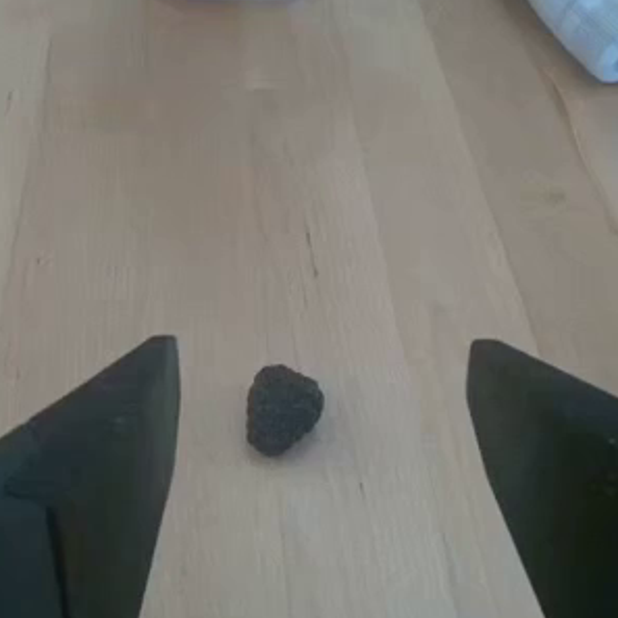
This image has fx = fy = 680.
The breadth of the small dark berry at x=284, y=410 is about 2.2 centimetres.
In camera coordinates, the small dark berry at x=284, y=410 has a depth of 20.8 centimetres.
